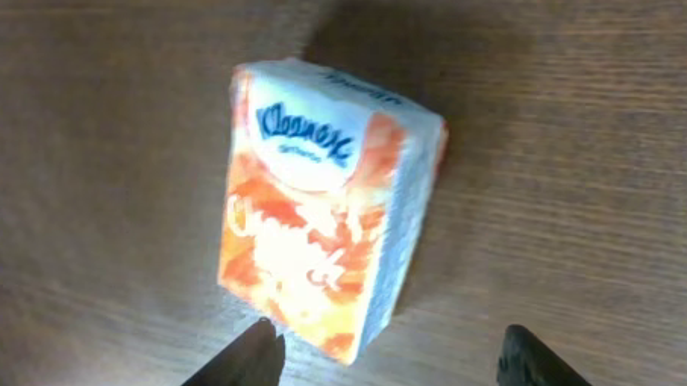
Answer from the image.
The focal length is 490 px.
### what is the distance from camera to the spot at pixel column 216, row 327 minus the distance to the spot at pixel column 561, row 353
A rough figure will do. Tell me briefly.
Approximately 8 cm.

